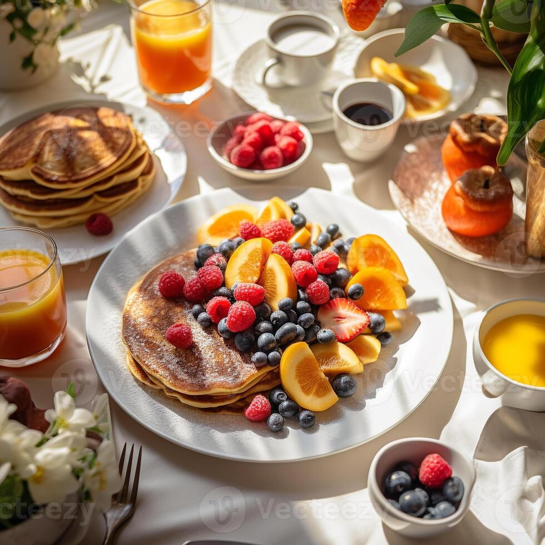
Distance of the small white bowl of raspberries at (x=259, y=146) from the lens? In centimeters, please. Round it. That's 87 centimeters.
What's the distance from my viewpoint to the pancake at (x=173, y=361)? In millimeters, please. The depth is 724 millimeters.
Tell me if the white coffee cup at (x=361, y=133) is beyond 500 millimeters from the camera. yes
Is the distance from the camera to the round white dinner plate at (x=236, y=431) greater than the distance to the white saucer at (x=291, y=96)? no
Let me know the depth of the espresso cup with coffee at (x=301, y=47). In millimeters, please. 943 millimeters.
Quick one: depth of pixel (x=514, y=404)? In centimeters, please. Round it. Pixel (x=514, y=404) sits about 72 centimeters away.
